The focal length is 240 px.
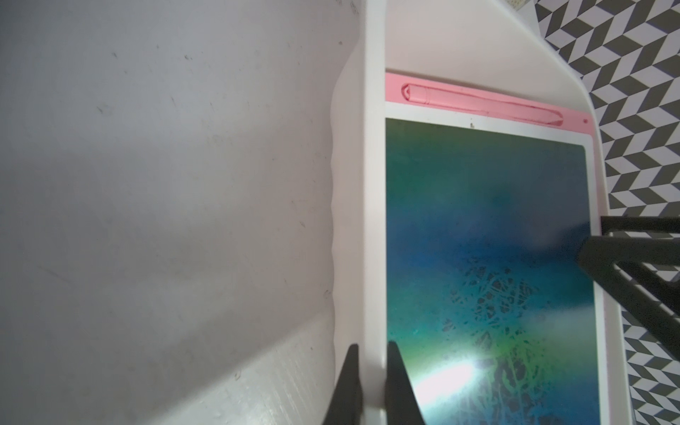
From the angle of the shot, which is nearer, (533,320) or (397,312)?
(397,312)

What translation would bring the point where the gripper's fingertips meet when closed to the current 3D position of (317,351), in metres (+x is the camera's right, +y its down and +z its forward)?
(-0.021, 0.018, 0.040)

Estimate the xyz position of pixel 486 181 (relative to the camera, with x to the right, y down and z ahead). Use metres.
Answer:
(0.074, -0.022, 0.133)

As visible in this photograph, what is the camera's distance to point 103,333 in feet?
0.30

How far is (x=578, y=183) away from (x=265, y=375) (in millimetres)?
221

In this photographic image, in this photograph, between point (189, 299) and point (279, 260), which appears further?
point (279, 260)

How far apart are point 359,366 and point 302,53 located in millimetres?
166

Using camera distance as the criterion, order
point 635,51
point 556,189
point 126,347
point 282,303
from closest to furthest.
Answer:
point 126,347, point 282,303, point 556,189, point 635,51

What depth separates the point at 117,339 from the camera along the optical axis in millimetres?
95

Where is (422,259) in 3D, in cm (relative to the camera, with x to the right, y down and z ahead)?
(3.5, 1.7, 12.0)

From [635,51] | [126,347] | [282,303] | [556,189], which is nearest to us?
[126,347]

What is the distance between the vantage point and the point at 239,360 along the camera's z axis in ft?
0.38

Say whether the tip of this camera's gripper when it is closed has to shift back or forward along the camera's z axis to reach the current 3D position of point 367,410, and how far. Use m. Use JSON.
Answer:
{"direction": "back", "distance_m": 0.025}

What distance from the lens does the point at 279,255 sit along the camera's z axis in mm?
131

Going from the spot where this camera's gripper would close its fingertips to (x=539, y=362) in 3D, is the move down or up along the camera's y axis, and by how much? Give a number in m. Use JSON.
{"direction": "down", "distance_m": 0.025}

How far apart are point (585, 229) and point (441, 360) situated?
0.13 meters

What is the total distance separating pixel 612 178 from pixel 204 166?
584mm

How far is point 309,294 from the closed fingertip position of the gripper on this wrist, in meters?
0.05

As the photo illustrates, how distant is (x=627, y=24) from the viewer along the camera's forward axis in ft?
1.15

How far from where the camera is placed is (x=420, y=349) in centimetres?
11.6

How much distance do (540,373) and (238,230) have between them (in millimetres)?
185

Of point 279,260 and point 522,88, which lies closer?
point 279,260

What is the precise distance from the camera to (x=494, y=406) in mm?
128

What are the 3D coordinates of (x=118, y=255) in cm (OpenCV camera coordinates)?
(-9.7, 1.3, 9.8)

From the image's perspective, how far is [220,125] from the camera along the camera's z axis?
4.84 inches

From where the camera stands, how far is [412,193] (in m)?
0.12

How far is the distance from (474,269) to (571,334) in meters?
0.09
